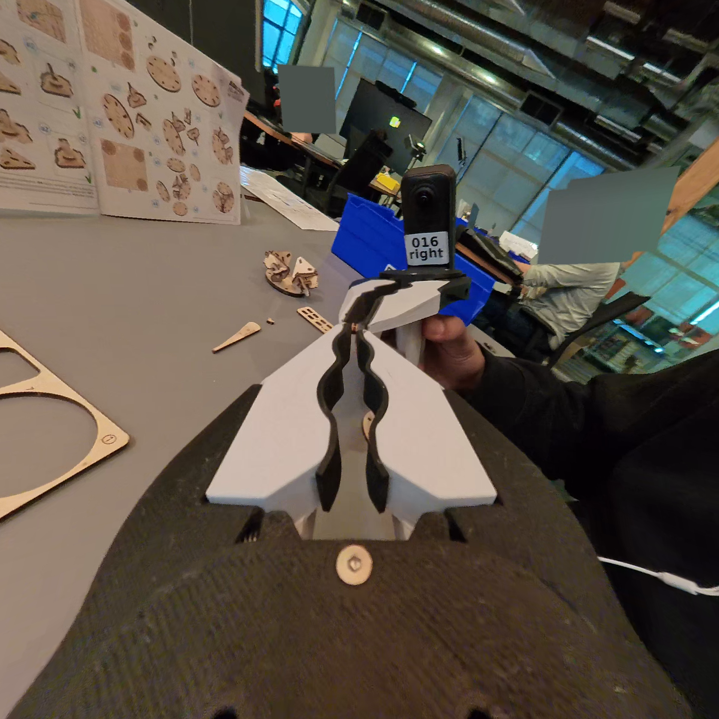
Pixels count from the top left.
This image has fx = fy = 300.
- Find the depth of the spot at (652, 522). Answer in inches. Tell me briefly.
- The distance from the camera to the spot at (652, 522) is 8.3 in.
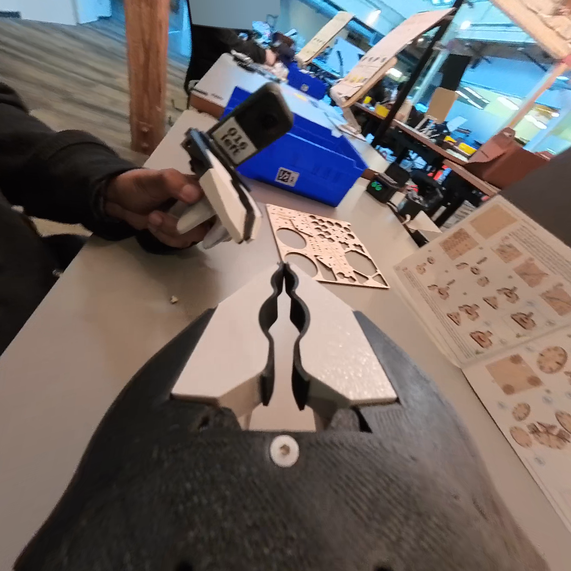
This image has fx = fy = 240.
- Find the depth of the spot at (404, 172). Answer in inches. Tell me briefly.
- The distance from the camera to the spot at (404, 172) is 26.5 in.
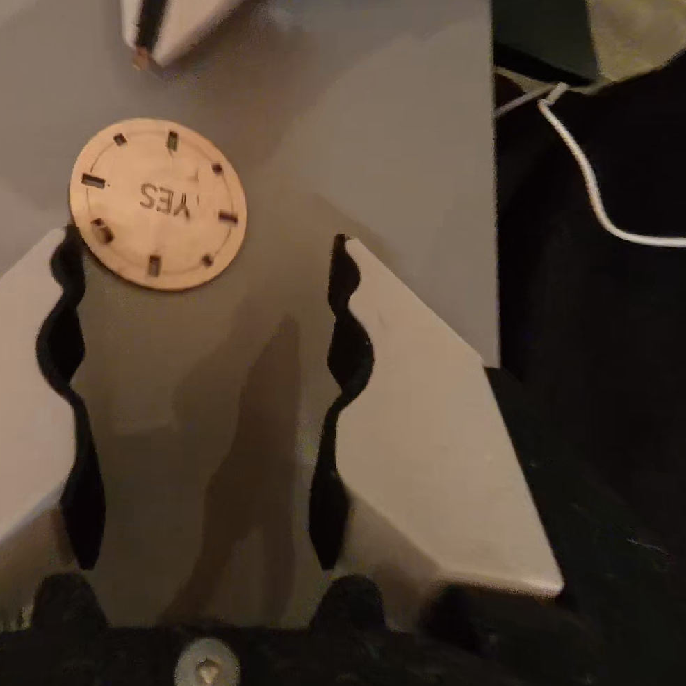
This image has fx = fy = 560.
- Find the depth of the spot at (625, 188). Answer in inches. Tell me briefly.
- The distance from the camera to the spot at (625, 188) is 9.3 in.
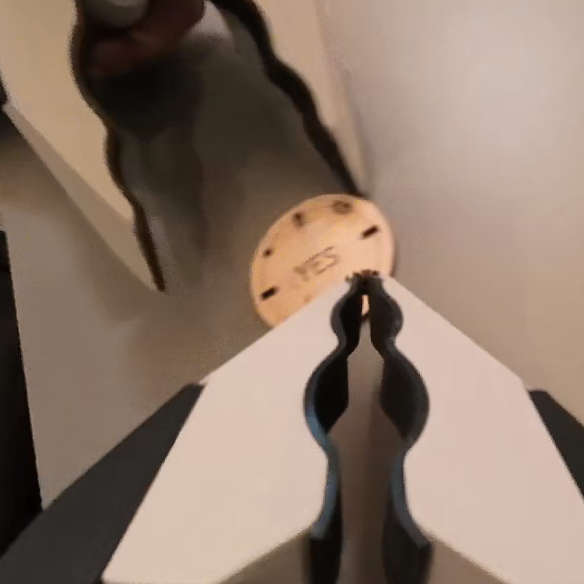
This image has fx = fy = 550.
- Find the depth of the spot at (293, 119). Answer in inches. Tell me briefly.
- The distance from the camera to the spot at (293, 119) is 8.8 in.
